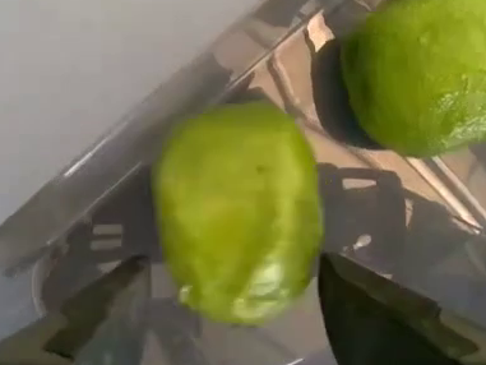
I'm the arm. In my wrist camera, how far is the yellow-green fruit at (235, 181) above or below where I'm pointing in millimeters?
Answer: 25 up
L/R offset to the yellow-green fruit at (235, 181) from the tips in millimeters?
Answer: 3 left
